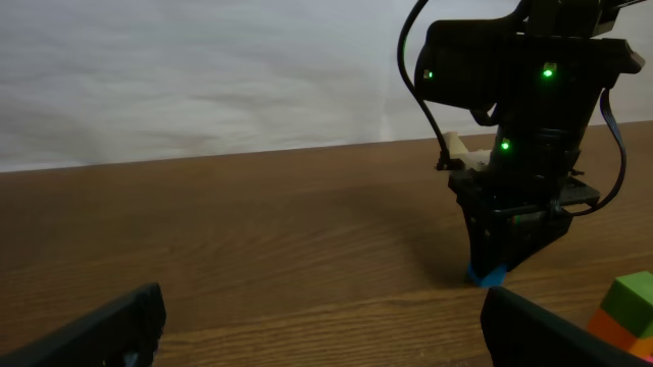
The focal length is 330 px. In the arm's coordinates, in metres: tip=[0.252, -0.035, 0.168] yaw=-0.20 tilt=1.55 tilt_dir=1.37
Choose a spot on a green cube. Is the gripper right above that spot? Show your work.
Green cube: at (626, 305)
Spot straight below the gripper: below the image
Offset right in the image ~ 0.202 m
Offset up in the image ~ 0.104 m
Image right, in the arm's axes = (cos(yaw), sin(yaw)) = (cos(-0.20), sin(-0.20)) = (0.980, -0.199)
Image up, in the arm's axes = (-sin(yaw), cos(yaw)) = (0.199, 0.980)
Move = offset right * image right + offset up * image up = 0.202 * (0.980, -0.199) + 0.104 * (0.199, 0.980) = (0.219, 0.062) m
Goal = tip + move = (0.252, -0.035) + (0.219, 0.062) = (0.471, 0.027) m
Length of the move = sqrt(0.219**2 + 0.062**2) = 0.228 m
Lined up (within 0.02 m)? 0.228 >= 0.02, so no
